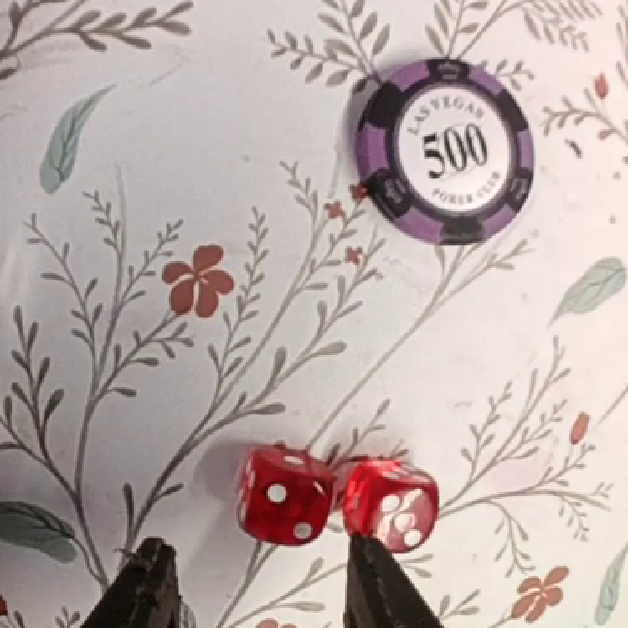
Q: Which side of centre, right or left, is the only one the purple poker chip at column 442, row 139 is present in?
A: right
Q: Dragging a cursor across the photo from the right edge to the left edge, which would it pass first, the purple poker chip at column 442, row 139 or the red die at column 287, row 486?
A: the purple poker chip
